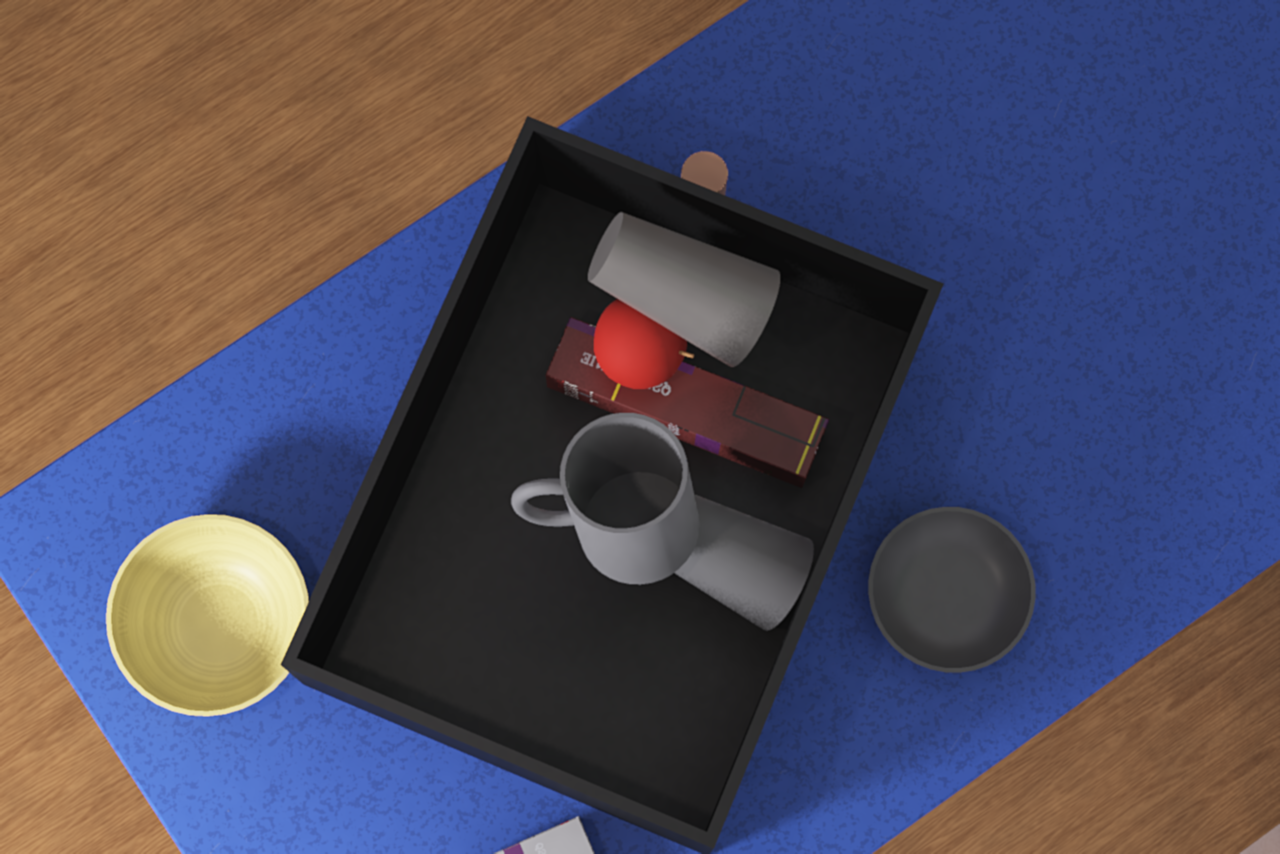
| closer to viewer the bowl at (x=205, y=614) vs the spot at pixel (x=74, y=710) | The bowl at (x=205, y=614). |
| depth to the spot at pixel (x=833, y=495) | 1.74 m. |
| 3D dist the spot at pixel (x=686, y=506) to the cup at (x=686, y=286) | 0.15 m. |
